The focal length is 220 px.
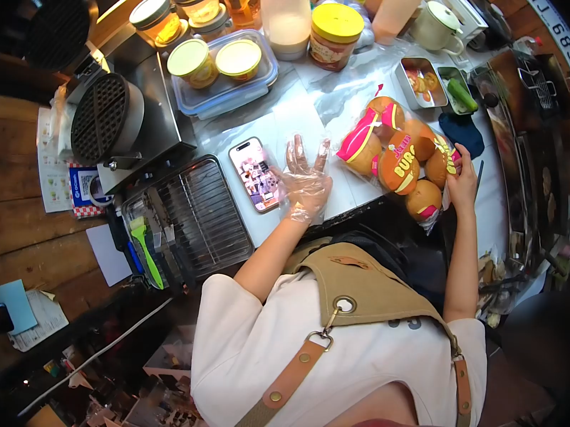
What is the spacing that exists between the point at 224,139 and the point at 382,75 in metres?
0.414

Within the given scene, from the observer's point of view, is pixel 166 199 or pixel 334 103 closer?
pixel 334 103

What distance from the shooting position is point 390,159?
0.385 m

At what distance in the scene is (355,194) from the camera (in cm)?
45.6

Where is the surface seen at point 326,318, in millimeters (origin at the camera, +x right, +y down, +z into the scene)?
(41, 107, 203)

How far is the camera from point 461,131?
16.31 inches

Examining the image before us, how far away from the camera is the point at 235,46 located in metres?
0.311

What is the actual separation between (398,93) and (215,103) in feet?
1.383

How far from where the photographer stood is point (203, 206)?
0.477 meters

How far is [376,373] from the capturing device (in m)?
0.153

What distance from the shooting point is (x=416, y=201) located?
406 mm

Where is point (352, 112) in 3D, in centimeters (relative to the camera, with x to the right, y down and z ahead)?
(14.7, -21.8, 42.4)

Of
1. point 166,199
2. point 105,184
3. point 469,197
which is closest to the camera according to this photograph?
point 469,197

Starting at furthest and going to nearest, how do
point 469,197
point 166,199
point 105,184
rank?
point 166,199, point 105,184, point 469,197

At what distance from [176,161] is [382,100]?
458 mm

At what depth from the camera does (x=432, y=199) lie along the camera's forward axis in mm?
396

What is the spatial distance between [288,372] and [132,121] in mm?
433

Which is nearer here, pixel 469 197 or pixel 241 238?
pixel 469 197

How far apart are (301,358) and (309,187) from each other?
0.275 m

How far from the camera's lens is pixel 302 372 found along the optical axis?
0.513 ft

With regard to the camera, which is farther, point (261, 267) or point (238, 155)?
point (238, 155)

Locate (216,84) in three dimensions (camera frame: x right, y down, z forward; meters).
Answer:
(-0.140, -0.265, 0.381)

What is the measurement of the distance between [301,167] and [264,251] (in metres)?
0.155
